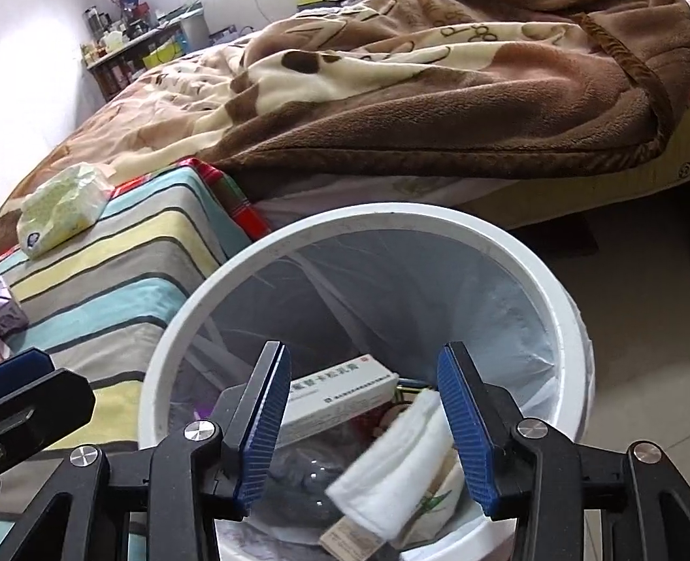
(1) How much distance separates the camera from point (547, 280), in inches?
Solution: 7.4
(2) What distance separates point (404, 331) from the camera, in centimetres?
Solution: 31.3
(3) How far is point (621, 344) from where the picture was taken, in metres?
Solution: 0.636
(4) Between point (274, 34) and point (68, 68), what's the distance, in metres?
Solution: 1.847
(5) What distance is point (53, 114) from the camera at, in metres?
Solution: 1.596
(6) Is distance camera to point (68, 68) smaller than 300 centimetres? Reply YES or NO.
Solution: YES
